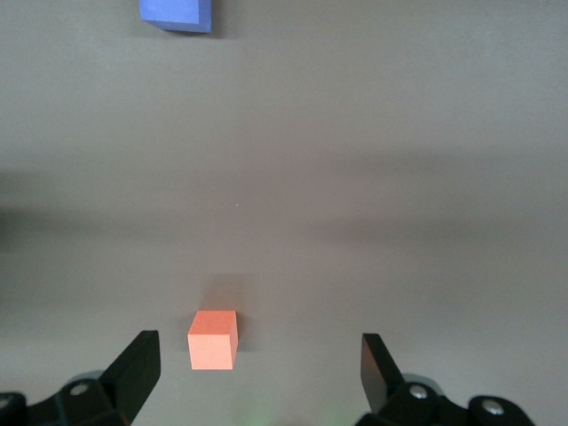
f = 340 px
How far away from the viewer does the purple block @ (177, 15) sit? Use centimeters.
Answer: Close to 34.6cm.
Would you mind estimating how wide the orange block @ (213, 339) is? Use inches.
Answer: It measures about 2.9in.
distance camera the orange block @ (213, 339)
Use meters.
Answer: The depth is 0.485m.
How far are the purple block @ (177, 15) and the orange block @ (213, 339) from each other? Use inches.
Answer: About 15.9in, straight-line.
